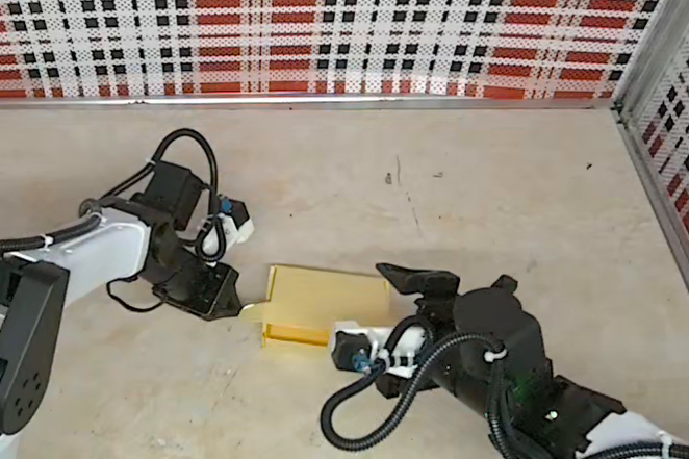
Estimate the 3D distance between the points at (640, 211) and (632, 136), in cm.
19.2
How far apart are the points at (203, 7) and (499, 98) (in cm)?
51.5
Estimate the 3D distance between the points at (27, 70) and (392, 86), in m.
0.605
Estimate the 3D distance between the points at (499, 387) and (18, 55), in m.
0.895
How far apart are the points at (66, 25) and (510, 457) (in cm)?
86.8
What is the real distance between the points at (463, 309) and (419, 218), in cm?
44.1
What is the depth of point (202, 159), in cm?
92.9
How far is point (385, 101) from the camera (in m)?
1.294
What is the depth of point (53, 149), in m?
1.208
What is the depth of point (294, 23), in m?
1.180
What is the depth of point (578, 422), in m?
0.608
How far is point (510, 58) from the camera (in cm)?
123.4
